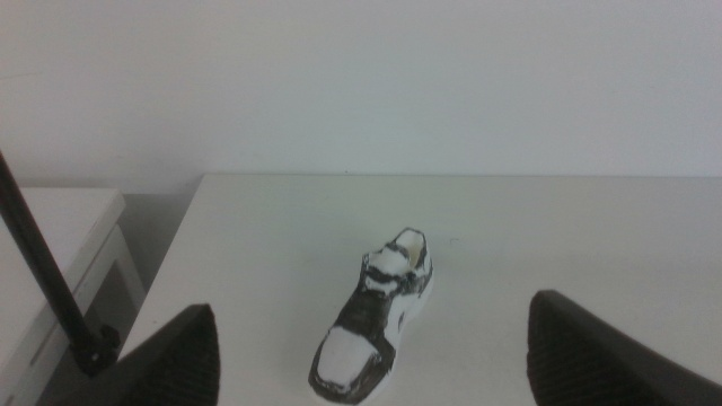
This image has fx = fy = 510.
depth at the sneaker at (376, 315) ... 37.1 centimeters.
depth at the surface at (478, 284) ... 48.0 centimeters.
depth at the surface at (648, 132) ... 59.1 centimeters.
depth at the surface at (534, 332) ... 11.6 centimeters.
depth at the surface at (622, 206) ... 59.4 centimeters.
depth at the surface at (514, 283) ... 48.2 centimeters.
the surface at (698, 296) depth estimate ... 48.5 centimeters.
